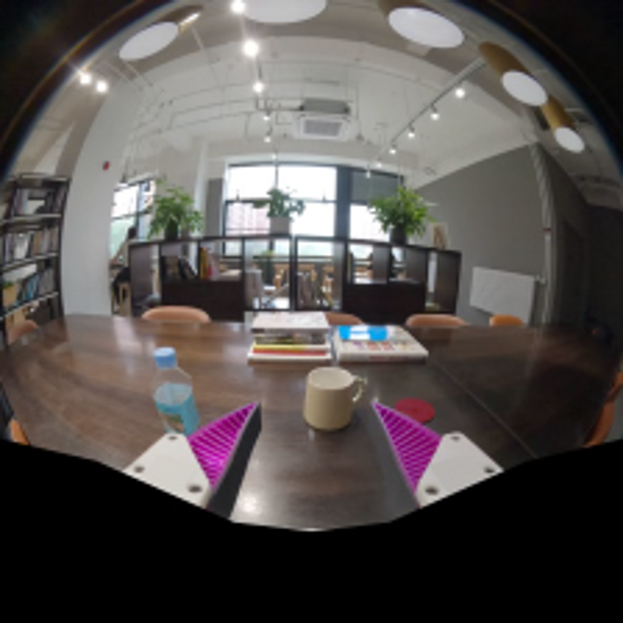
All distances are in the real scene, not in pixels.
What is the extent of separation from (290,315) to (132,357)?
0.58 meters

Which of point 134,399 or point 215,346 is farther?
point 215,346

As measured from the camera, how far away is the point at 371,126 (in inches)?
159.21

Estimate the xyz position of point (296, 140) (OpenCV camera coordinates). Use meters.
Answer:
(-0.402, -4.244, 4.973)

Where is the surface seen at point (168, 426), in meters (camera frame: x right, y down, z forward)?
(-0.208, 0.168, 0.275)

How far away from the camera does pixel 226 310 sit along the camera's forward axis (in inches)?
70.98

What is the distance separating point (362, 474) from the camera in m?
0.29

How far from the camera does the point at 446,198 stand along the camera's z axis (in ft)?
13.93

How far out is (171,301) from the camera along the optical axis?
1756 millimetres

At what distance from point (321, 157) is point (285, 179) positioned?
1.11 m

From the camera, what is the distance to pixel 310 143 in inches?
197.28

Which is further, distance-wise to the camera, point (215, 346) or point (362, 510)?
point (215, 346)

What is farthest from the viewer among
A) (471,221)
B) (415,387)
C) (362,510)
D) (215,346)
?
(471,221)

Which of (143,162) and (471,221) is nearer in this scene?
(471,221)

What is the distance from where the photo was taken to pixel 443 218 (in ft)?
14.55

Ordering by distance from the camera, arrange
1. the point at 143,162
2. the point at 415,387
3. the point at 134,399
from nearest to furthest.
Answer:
the point at 134,399 → the point at 415,387 → the point at 143,162

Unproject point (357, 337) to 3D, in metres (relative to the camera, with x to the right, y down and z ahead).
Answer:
(0.149, 0.090, 0.793)

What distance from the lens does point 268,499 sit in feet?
0.78

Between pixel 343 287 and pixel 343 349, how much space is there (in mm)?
1120

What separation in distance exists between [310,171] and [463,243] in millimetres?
4156

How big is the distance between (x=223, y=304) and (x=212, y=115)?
4.42 metres

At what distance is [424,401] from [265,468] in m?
0.36

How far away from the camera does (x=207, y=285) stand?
68.40 inches
